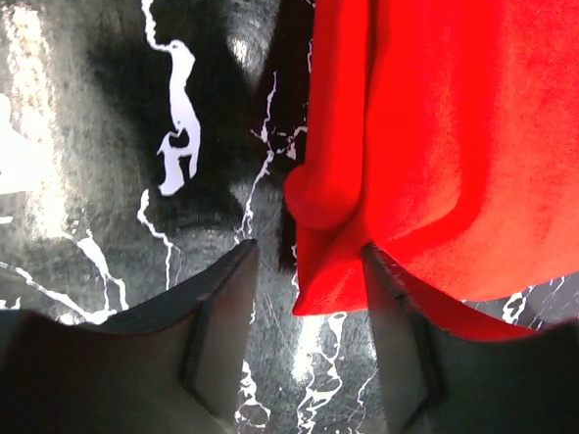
Question: Is the red cloth near (466,140) less than 20 centimetres away from the gripper tips or not?
Answer: Yes.

